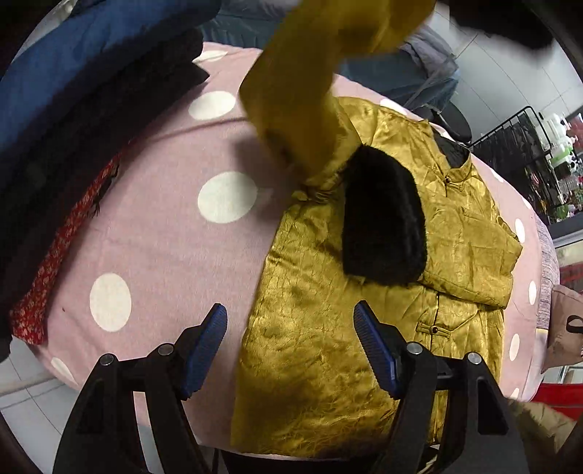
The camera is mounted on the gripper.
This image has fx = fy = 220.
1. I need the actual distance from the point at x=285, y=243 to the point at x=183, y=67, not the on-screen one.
12.7 inches
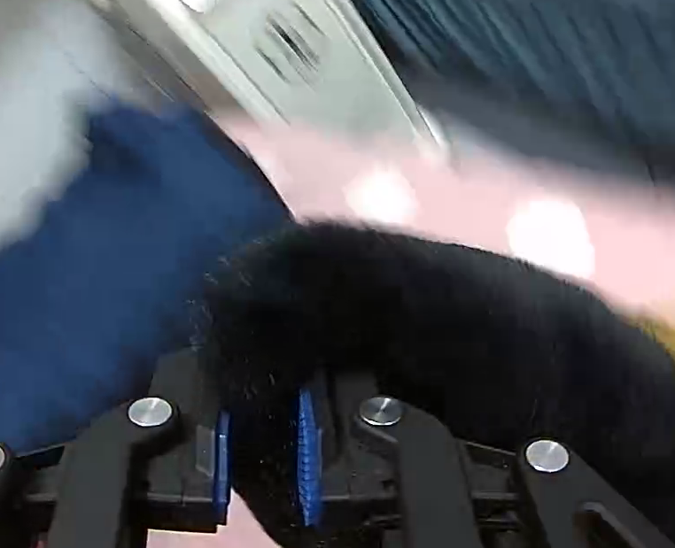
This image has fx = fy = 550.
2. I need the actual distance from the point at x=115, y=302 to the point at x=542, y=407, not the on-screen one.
13.3 inches
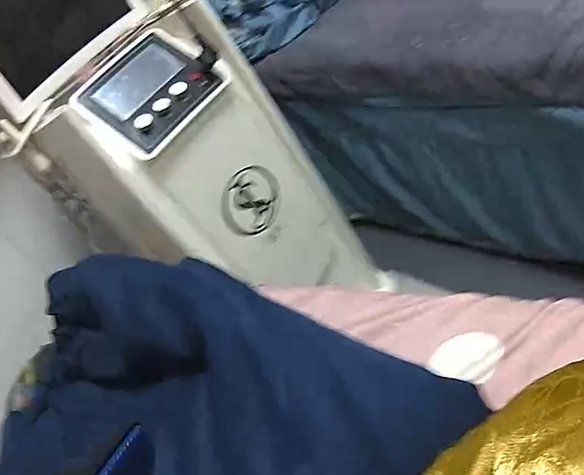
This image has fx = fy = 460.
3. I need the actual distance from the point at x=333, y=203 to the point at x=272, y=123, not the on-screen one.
10.5 inches
